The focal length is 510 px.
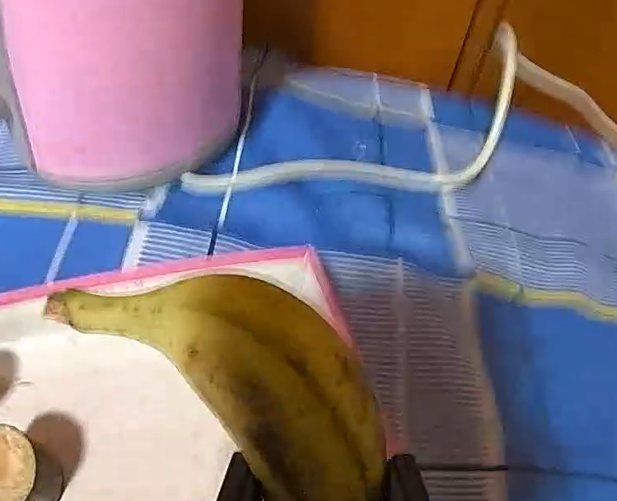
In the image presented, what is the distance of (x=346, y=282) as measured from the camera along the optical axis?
245 mm

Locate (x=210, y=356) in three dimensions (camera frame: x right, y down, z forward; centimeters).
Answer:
(-1.9, 2.0, 9.4)

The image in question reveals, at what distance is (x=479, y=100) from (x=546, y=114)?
65 millimetres

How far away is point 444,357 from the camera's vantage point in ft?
0.738

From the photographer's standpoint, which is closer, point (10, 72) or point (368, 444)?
point (368, 444)

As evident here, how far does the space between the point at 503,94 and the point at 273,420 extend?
0.850ft

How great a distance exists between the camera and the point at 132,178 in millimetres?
255

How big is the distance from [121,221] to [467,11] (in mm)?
311

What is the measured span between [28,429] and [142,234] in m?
0.111

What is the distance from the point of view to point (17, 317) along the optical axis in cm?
19.5

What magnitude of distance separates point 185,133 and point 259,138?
6.7 cm

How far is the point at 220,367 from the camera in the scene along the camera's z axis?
0.307ft

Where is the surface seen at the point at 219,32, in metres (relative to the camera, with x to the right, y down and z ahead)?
(-0.045, -0.114, 0.243)

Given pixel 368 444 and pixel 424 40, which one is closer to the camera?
pixel 368 444

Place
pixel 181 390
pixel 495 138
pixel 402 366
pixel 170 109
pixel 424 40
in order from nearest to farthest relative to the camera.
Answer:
pixel 181 390 → pixel 402 366 → pixel 170 109 → pixel 495 138 → pixel 424 40

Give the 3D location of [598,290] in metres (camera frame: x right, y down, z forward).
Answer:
(0.183, 0.019, 0.283)

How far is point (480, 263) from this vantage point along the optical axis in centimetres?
27.5

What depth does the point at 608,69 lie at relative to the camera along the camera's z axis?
385 mm

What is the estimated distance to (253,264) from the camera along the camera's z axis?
0.227 metres

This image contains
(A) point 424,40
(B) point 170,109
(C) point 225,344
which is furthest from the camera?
(A) point 424,40

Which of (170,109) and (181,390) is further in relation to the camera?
(170,109)

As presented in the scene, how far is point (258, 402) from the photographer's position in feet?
0.302
